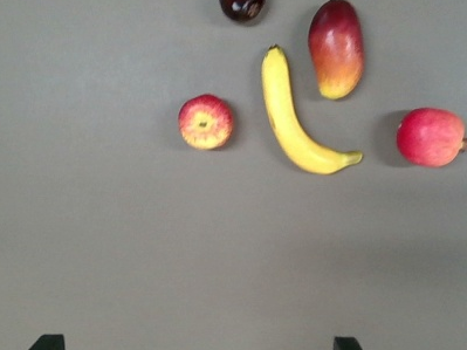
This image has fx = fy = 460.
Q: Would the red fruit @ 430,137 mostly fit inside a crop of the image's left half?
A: no
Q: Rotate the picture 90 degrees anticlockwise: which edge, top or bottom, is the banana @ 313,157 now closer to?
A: top
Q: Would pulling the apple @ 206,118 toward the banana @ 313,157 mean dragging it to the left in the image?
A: no
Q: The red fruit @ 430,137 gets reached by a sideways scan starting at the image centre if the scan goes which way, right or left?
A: right
